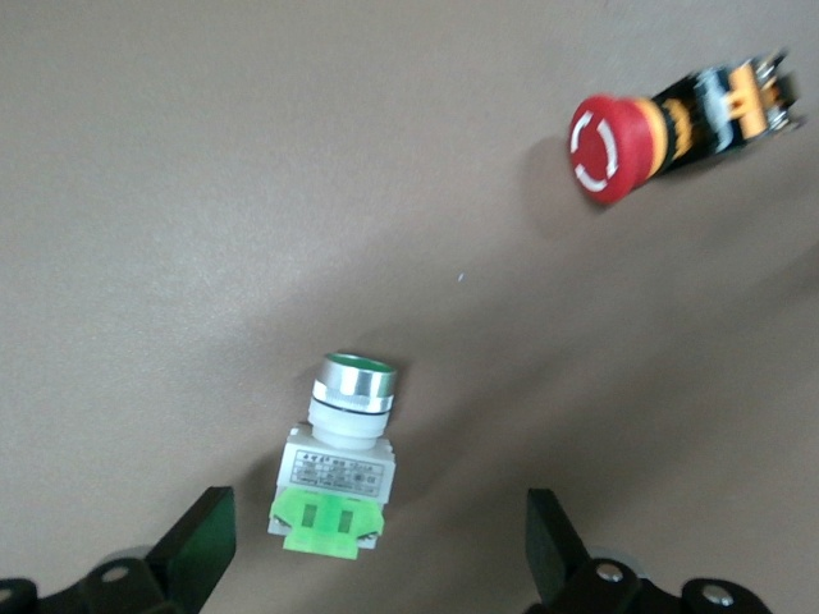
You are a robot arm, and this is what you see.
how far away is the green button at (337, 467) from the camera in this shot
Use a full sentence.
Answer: The distance from the camera to the green button at (337, 467) is 16.0cm.
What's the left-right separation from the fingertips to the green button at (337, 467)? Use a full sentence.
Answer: The left-right offset of the green button at (337, 467) with respect to the end effector is 1.4cm left.
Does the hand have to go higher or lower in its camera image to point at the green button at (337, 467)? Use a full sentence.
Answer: Pointing the TCP at the green button at (337, 467) means moving it in the image up.
